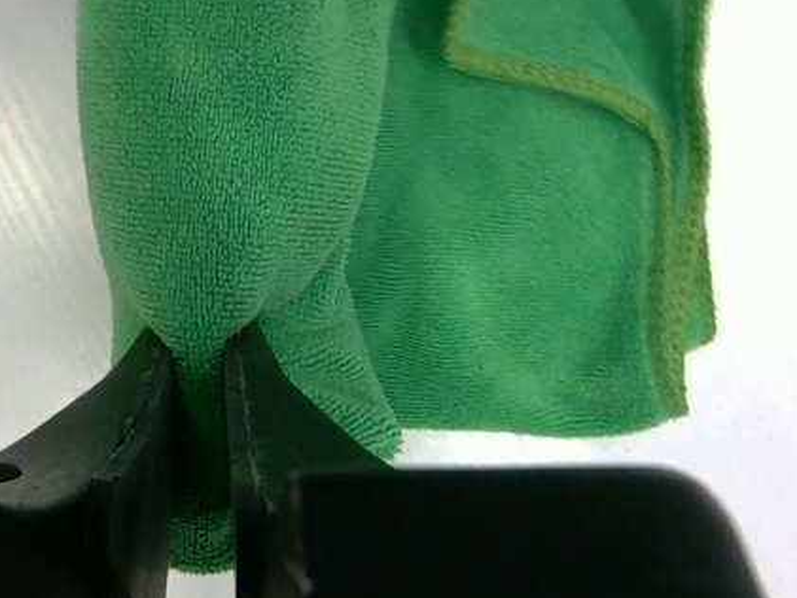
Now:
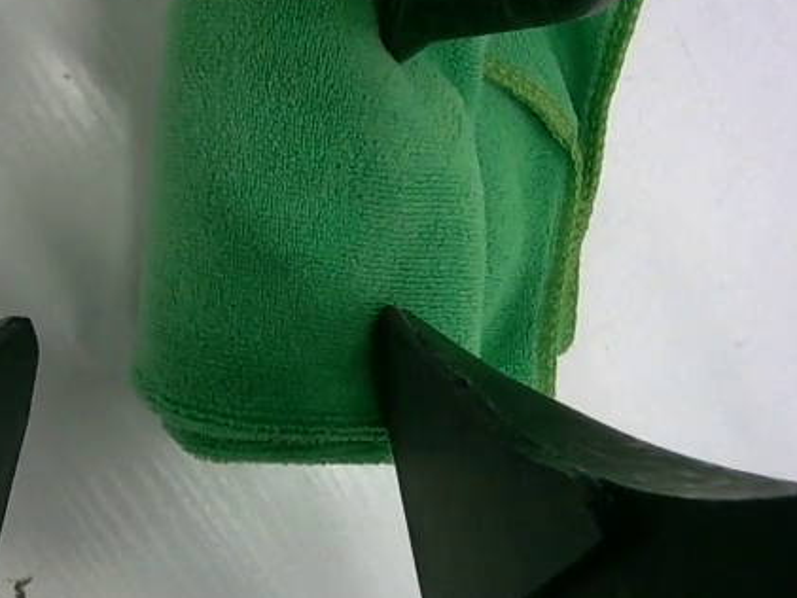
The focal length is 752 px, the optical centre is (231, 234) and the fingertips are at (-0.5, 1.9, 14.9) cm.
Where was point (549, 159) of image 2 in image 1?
[629, 141]
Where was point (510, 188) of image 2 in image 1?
[583, 181]
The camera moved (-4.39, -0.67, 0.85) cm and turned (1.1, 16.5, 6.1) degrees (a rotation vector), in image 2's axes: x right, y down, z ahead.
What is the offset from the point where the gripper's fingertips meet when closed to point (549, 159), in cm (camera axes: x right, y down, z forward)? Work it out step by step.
Same point in image 1: (629, 141)
Lens distortion: small
Corrected for the turn = (629, 141) rotated by (-1.1, -16.5, -6.1) degrees = (372, 137)
Parallax in x = 372 − 549 = -177 px
Pixels from centre = 372 − 231 = 141 px
Depth = (focal length × move right − pixels from centre × move ahead) / parallax = (752 × (-4.39) − 141 × 0.85) / (-177) = (-3301.28 − 119.85) / (-177) = -3421.13 / (-177) = 19.3 cm
Right of the camera = (x − centre x) × depth / focal length = (549 − 231) × 19.3 / 752 = 8.2 cm
Down from the camera = (y − centre y) × depth / focal length = (159 − 234) × 19.3 / 752 = -1.9 cm
Offset = (right, down, depth) − fingertips = (8.2, -1.9, 19.3) − (-0.5, 1.9, 14.9) = (8.7, -3.8, 4.4) cm
If I closed now, would that point be between the fingertips? no
